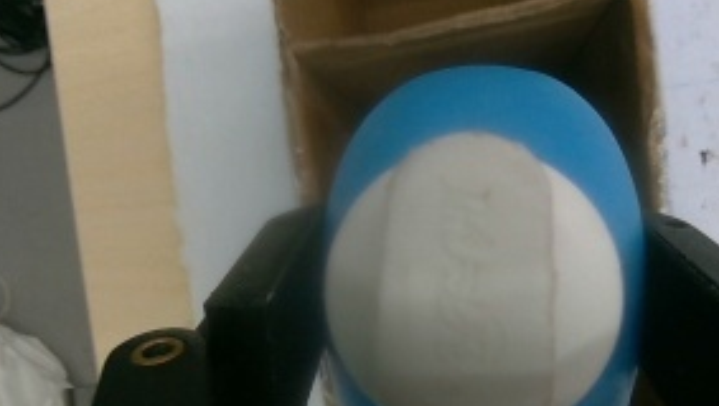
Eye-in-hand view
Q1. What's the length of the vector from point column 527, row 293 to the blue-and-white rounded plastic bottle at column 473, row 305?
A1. It's about 0.007 m.

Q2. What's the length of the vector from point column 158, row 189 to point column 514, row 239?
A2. It's about 0.315 m.

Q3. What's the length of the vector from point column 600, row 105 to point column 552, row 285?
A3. It's about 0.120 m.

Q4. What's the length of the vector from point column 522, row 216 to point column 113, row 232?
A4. It's about 0.337 m.

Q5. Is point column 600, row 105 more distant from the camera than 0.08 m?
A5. Yep.

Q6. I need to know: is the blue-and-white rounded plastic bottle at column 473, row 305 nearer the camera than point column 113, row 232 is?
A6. Yep.

